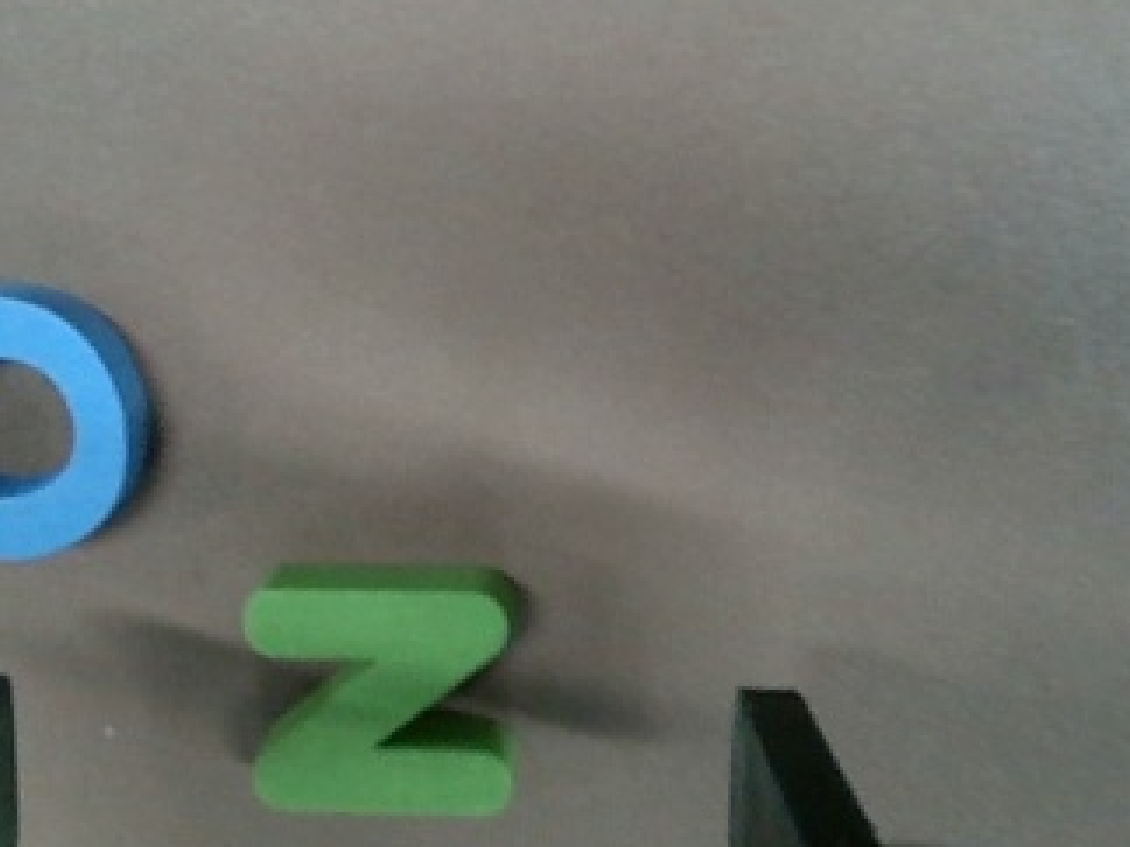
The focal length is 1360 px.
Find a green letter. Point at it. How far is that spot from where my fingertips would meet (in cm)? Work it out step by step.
Where the fingertips would meet: at (373, 762), depth ≈ 16.4 cm
Green letter: at (358, 743), depth ≈ 16.2 cm
Forward = object depth - fingertip depth = 16.2 - 16.4 = -0.2 cm
Right of the fingertips ≈ -0.2 cm
Down from the fingertips ≈ -0.3 cm
Distance = √(forward² + right² + down²) = √((-0.2)² + (-0.2)² + (-0.3)²) = 0.4 cm
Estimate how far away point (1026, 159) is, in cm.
15.3
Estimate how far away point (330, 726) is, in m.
0.162
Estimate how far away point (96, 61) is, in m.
0.158
